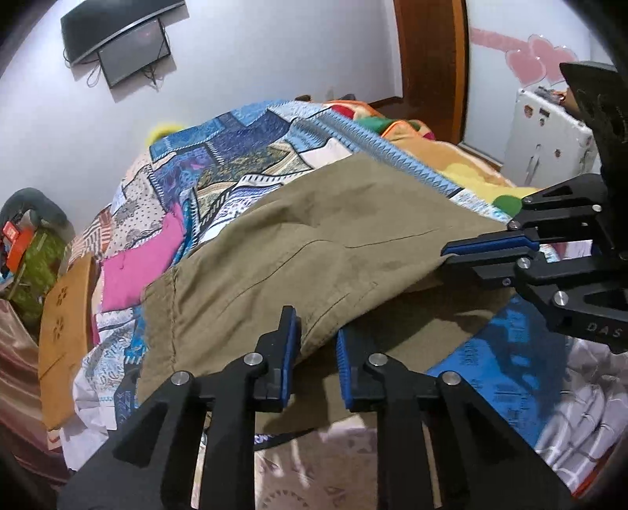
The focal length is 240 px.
Camera-wise, pixel (484, 158) or pixel (286, 118), which is closer?
Answer: pixel (286, 118)
Depth estimate for pixel (490, 202), please. A rough figure will do.
Answer: 29cm
Compare pixel (344, 50) with pixel (428, 178): which one is closer to the camera?
Answer: pixel (428, 178)
Give me the range from the camera to pixel (394, 95). A rough figure will do.
Answer: 199cm
Depth estimate for pixel (299, 155), please. A rough figure will do.
Answer: 46cm
What's the distance between pixel (484, 158) and pixel (344, 50)? A rough figure will do.
Answer: 135cm
Could you work out the distance between pixel (428, 178) and pixel (394, 95)? A rough figure will do.
Answer: 229cm
